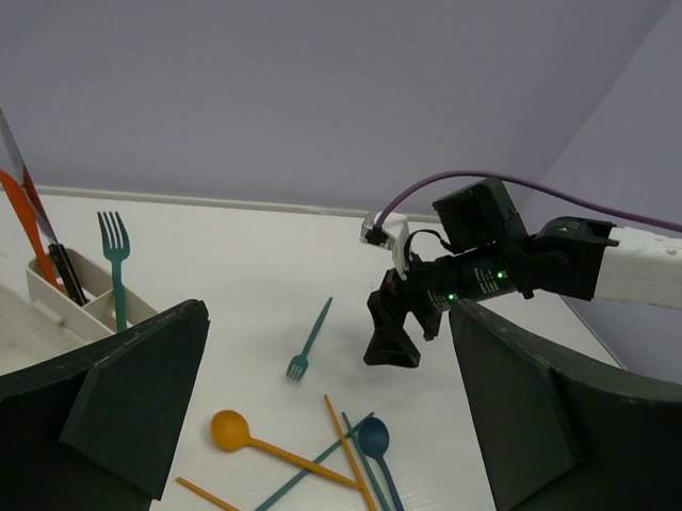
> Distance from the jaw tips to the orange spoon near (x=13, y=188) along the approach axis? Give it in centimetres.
Around 17.3 cm forward.
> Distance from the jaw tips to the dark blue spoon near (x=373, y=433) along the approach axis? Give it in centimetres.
Around 6.9 cm forward.
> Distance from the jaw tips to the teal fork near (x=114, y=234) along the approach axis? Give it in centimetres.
Around 16.9 cm forward.
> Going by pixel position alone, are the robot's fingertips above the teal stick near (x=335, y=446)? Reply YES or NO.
YES.
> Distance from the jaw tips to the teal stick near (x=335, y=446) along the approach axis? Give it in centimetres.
Around 5.2 cm forward.
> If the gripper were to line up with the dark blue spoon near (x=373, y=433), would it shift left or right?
I'd say right.
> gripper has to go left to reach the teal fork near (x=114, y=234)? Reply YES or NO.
YES.
